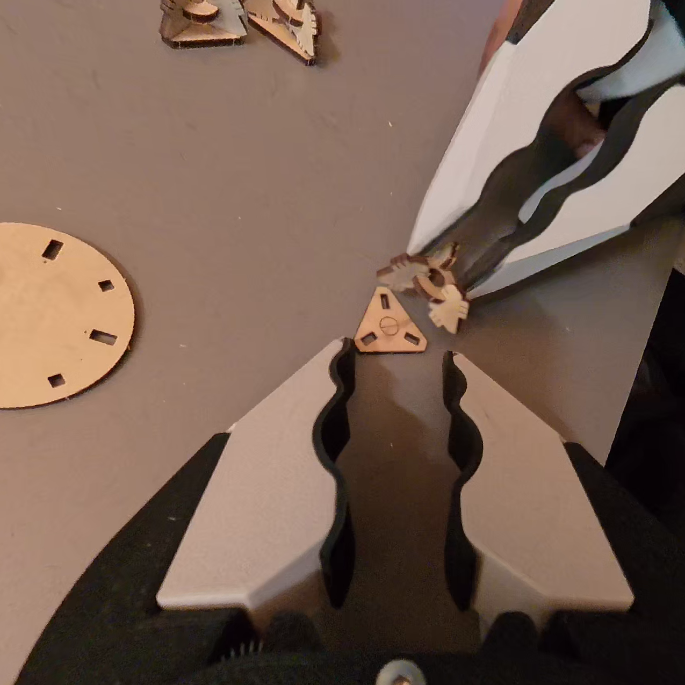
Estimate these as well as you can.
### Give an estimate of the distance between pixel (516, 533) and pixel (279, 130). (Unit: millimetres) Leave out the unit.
172

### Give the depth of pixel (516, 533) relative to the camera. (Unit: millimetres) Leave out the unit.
66

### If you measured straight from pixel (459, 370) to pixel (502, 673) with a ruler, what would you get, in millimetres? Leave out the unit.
81

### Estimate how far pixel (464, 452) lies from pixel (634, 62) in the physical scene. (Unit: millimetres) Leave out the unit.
148

